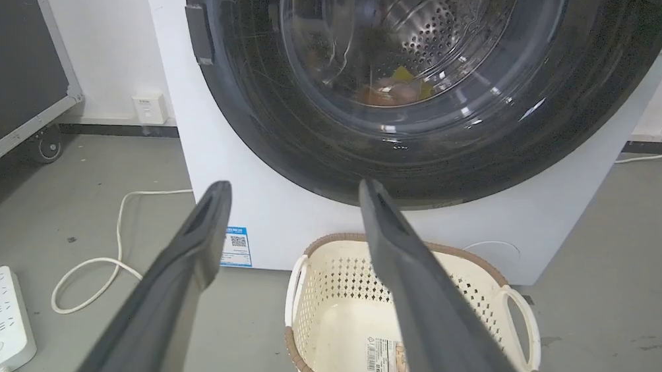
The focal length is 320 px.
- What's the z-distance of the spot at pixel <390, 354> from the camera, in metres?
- 0.544 metres
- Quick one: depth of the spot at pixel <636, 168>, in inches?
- 39.7 inches
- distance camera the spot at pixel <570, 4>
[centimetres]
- 33.0 centimetres
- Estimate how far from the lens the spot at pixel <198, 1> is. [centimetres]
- 31.6 centimetres
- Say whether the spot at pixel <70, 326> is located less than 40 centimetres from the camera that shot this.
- no
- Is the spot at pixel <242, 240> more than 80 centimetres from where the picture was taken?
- no
